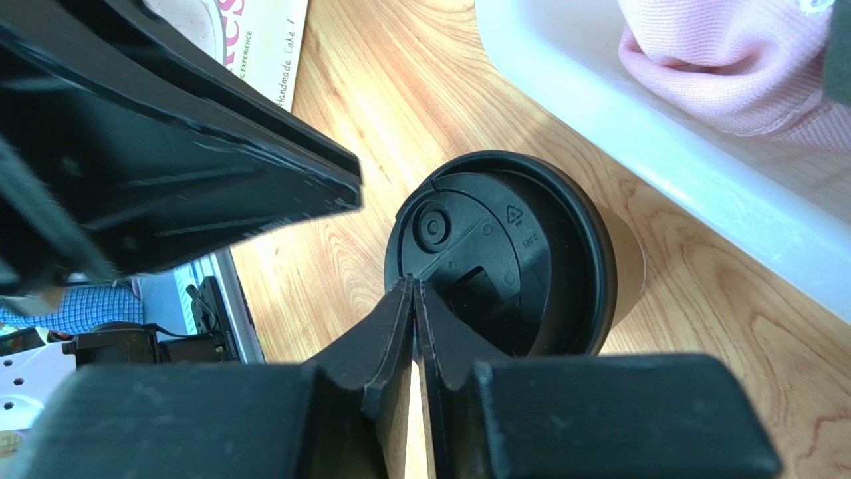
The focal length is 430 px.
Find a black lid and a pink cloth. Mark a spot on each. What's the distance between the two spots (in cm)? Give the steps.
Black lid: pixel (500, 235), depth ≈ 13.1 cm
Pink cloth: pixel (725, 55), depth ≈ 9.8 cm
Offset across the image ≈ 6.2 cm
Depth offset = 13.1 - 9.8 = 3.3 cm
Distance = √(offset across the image² + depth offset²) = √(6.2² + 3.3²) = 7.0 cm
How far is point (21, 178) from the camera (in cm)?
10.3
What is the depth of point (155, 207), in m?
0.128
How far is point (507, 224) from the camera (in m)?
0.129
